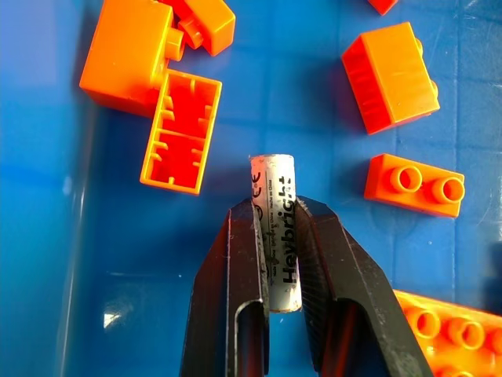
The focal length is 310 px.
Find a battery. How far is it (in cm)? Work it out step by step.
Pixel: (274, 228)
Edge pixels: (271, 155), (280, 312)
Size in pixels = √((280 - 271)² + (312 - 155)²) = 157 px
Physical size ≈ 4.9 cm
Depth = focal length × physical size / size in pixels = 310 × 4.9 / 157 = 9.7 cm
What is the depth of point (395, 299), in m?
0.060
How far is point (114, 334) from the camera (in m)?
0.106
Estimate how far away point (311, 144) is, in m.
0.123
